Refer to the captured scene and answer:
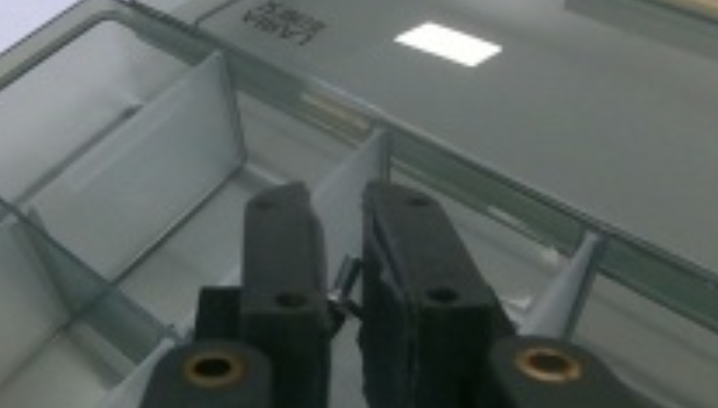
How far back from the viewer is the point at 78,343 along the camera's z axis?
179mm

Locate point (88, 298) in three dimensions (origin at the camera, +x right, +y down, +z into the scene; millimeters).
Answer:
(-58, 20, 158)

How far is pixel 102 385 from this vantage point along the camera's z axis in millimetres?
172

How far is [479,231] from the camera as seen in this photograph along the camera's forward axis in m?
0.18

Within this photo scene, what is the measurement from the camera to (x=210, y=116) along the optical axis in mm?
191

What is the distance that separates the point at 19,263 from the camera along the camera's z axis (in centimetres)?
15.8

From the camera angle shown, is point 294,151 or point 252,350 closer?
point 252,350

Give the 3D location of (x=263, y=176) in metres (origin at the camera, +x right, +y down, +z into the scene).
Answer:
(-0.027, -0.008, 0.211)

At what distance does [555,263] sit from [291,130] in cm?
7.2

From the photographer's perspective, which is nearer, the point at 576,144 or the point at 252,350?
the point at 252,350

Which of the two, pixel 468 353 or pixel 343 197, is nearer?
pixel 468 353

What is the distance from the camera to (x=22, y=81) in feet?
0.62

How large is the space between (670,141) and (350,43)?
0.321 ft

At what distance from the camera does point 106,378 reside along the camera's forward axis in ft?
0.57

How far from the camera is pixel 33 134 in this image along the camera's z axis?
0.20 meters

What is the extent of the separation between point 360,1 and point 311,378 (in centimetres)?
20.1

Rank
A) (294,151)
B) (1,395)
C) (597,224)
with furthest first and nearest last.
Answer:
(294,151) → (1,395) → (597,224)

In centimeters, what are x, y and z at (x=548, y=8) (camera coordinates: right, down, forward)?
(6.0, -6.3, 25.2)

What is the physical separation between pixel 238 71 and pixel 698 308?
0.11 m

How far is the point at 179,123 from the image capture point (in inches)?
7.19

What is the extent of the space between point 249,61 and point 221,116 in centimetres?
1.9

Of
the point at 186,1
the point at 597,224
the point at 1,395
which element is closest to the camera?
the point at 597,224
